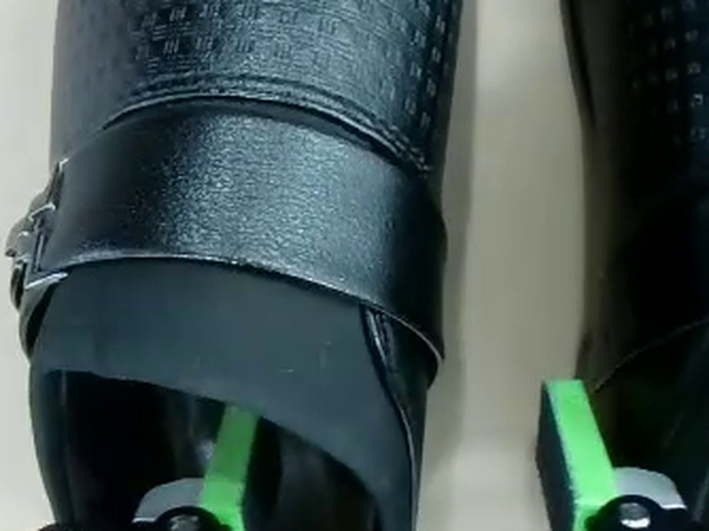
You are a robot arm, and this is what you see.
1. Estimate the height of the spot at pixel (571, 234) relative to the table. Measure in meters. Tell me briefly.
Measured up from the table, the spot at pixel (571, 234) is at 0.000 m.
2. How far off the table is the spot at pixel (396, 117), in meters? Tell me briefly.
The spot at pixel (396, 117) is 0.064 m above the table.
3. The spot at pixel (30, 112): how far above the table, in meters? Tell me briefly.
The spot at pixel (30, 112) is 0.000 m above the table.
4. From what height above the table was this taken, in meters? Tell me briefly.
The lens's height over the table is 0.186 m.
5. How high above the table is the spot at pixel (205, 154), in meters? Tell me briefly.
Relative to the table, the height of the spot at pixel (205, 154) is 0.081 m.
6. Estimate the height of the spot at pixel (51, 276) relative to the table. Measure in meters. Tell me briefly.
Relative to the table, the height of the spot at pixel (51, 276) is 0.086 m.
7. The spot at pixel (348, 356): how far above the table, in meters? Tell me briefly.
Measured up from the table, the spot at pixel (348, 356) is at 0.093 m.
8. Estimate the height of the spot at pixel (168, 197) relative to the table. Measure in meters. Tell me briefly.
Relative to the table, the height of the spot at pixel (168, 197) is 0.085 m.
